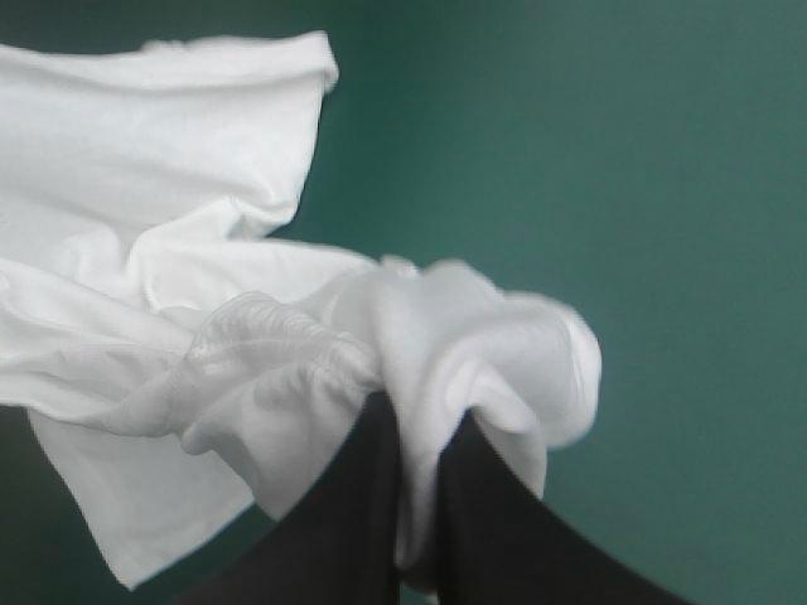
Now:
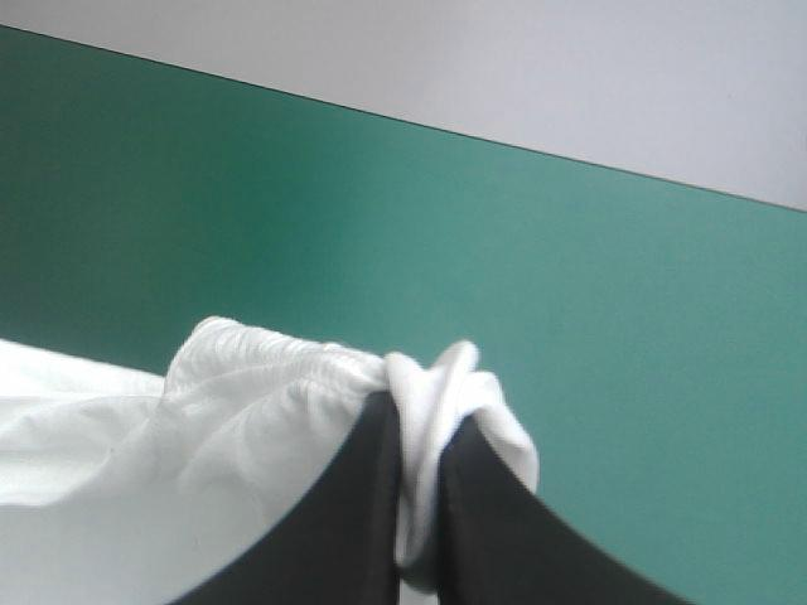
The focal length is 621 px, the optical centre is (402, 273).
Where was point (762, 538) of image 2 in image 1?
out of view
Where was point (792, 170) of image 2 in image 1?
out of view
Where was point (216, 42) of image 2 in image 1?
out of view
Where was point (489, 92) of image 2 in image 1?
out of view
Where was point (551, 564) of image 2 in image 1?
on the gripper
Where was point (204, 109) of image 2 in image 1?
out of view
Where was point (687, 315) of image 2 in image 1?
out of view
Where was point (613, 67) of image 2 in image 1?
out of view
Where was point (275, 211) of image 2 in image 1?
out of view
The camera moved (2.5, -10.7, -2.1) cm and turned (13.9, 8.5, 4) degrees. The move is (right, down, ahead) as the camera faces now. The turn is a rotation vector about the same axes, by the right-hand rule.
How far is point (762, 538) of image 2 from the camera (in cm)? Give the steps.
In image 1: out of view, so can't triangulate
Estimated depth ≈ 43.1 cm
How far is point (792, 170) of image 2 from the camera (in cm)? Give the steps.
In image 1: out of view, so can't triangulate
Estimated depth ≈ 58.6 cm
